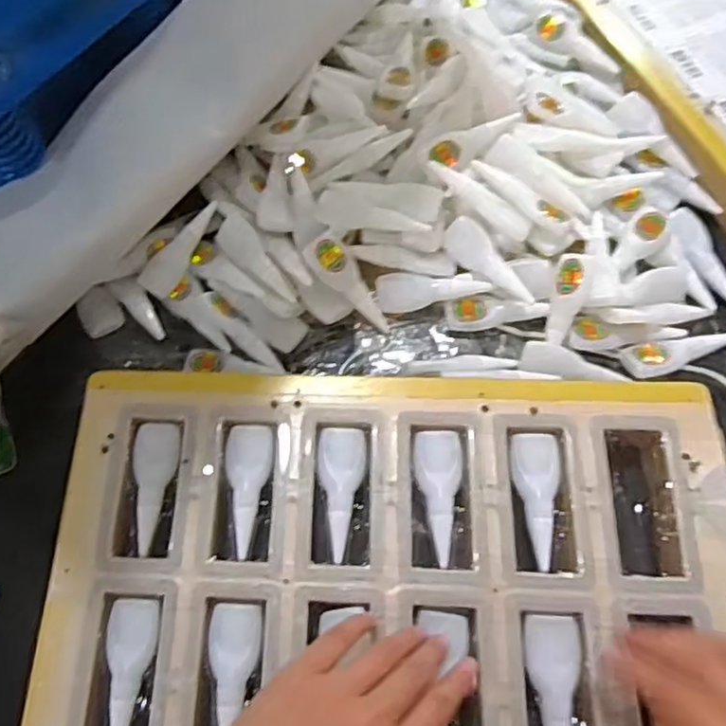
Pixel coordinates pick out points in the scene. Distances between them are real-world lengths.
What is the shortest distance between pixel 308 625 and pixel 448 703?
9.5 cm

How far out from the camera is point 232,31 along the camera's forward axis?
517 millimetres

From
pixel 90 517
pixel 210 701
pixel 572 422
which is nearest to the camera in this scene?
pixel 210 701

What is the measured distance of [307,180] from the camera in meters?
0.524

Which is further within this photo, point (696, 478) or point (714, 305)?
point (714, 305)

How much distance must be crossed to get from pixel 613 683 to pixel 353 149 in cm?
40.5

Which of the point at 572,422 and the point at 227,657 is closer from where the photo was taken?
the point at 227,657

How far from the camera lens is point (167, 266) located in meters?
0.518

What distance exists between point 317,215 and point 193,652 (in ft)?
1.042

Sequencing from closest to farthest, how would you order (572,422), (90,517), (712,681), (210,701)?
(712,681) < (210,701) < (90,517) < (572,422)

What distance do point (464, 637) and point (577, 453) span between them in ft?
0.450

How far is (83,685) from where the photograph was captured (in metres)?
0.366

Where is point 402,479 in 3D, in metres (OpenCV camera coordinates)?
(0.024, 0.074, 0.424)

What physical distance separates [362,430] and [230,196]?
9.29 inches

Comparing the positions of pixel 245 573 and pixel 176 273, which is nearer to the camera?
pixel 245 573

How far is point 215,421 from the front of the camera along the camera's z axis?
1.438 ft

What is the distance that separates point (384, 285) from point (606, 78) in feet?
0.899

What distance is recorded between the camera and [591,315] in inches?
19.88

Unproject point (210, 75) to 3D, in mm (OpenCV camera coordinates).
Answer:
(-118, -219, 515)

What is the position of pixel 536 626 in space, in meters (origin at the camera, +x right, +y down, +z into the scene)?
(0.100, 0.155, 0.393)

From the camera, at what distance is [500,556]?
0.407 meters

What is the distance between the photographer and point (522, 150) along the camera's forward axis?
0.517m

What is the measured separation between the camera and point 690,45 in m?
0.594
